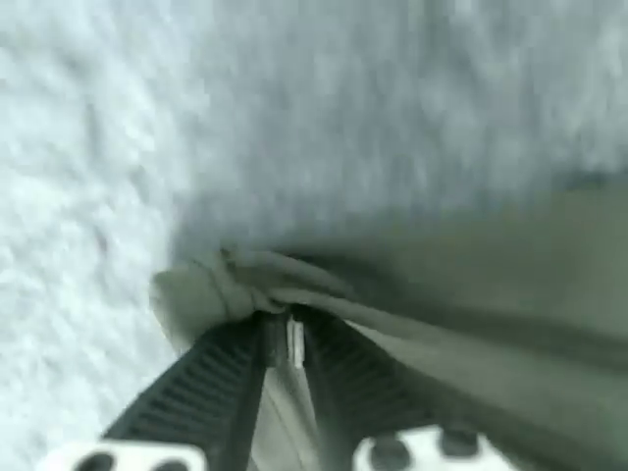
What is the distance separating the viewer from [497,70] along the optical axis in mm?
105

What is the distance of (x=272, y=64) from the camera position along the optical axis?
0.341 feet

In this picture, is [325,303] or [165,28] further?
[325,303]

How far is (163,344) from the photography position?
0.434 ft

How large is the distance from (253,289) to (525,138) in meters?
0.08

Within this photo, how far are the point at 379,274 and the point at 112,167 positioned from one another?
2.94 inches

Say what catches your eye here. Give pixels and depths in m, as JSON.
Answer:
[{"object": "olive shirt", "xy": [472, 294], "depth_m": 0.122}]

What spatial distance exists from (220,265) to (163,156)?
3.1 centimetres

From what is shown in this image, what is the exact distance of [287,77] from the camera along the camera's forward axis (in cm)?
10.5

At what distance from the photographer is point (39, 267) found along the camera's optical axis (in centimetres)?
12.2

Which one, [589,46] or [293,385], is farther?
[293,385]

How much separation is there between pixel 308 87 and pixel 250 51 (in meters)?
0.01

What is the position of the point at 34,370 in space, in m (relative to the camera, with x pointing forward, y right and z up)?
(0.135, -0.084, -0.041)

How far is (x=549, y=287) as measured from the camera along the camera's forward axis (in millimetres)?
121

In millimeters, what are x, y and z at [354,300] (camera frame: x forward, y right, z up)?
(123, 12, -18)

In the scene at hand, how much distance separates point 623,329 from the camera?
0.12m

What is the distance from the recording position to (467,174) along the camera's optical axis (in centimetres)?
11.5
